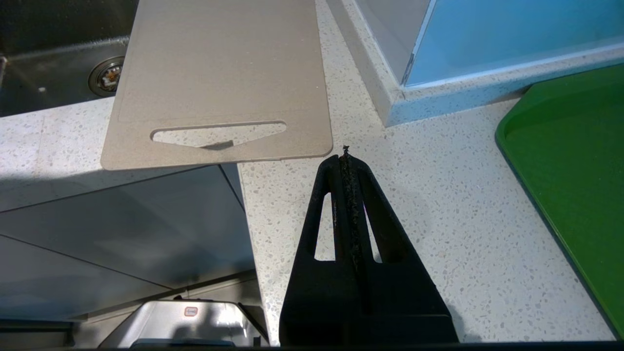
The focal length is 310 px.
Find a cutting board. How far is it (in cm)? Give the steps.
Location: (219, 73)
Endpoints: (118, 85), (324, 73)
Size in the image = sqrt((324 - 118)**2 + (85 - 73)**2) = 206 px
Physical size ~ 25.4 cm
Depth = focal length * physical size / size in the image = 310 * 25.4 / 206 = 38.2 cm
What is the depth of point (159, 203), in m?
0.460
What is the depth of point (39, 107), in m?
0.633
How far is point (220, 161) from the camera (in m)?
0.340
